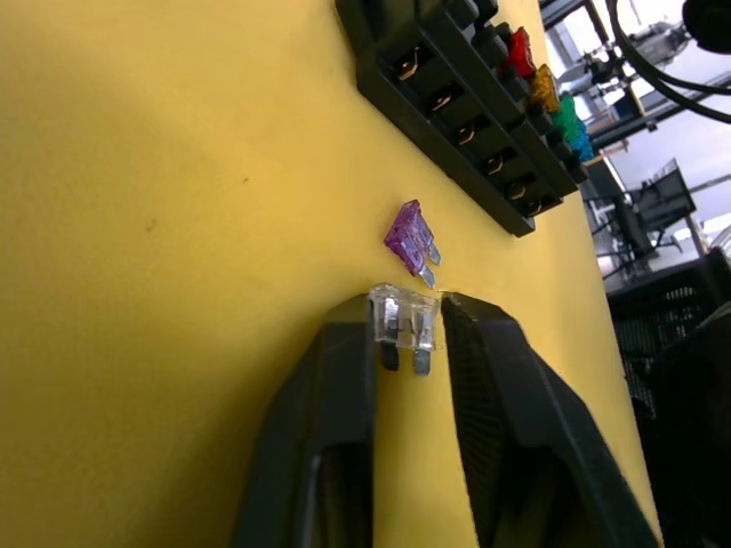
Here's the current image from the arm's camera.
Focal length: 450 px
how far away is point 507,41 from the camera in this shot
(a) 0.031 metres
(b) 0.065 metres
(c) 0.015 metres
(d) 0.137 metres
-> d
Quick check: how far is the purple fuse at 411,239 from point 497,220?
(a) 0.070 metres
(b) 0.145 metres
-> a
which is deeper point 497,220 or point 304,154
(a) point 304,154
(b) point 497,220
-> b
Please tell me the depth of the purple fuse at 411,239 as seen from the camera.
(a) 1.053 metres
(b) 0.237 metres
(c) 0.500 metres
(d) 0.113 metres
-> d
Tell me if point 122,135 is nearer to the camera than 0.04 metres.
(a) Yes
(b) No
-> b
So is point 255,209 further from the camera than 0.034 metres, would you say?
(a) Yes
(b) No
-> a
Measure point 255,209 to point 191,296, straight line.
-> 0.022 metres
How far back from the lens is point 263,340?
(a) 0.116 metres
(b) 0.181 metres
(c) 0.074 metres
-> c
